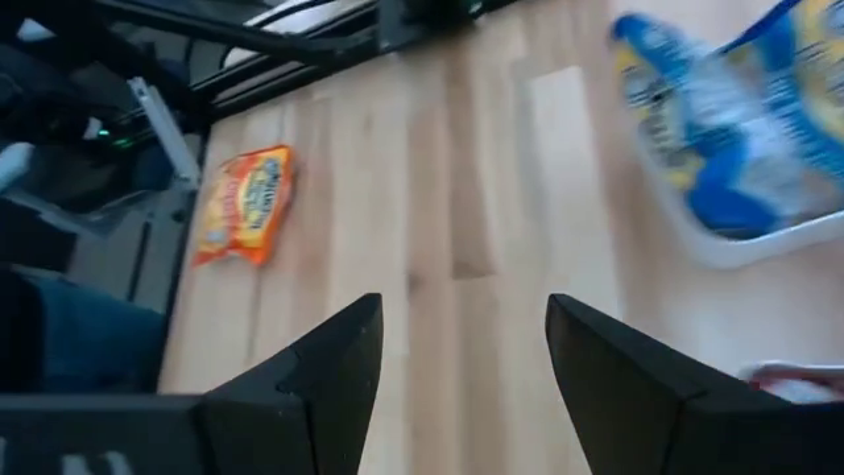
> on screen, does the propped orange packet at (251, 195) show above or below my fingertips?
above
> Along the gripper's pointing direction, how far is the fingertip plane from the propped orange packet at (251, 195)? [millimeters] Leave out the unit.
363
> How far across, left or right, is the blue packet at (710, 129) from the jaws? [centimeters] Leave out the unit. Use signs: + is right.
+12.8
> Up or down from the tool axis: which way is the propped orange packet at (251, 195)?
down
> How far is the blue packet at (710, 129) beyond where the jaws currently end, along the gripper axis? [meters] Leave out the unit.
0.116
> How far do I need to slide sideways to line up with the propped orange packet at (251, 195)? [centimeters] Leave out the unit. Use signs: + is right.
-20.7
